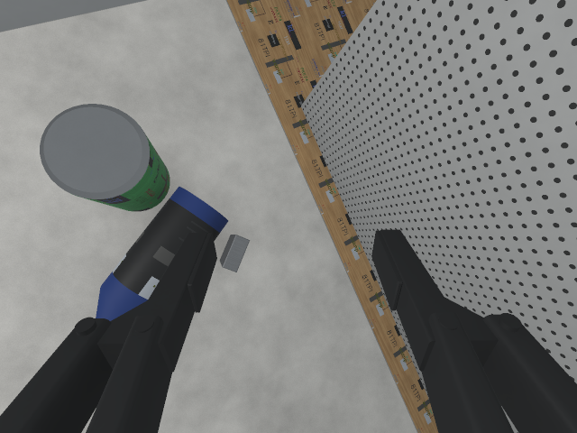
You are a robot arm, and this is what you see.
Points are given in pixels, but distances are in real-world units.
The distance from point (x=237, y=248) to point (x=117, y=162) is 11.7 cm.
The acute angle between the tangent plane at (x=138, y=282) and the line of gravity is 85°.
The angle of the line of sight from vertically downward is 16°.
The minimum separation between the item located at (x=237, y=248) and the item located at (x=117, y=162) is 8.1 cm.
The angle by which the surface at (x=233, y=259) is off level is 0°.
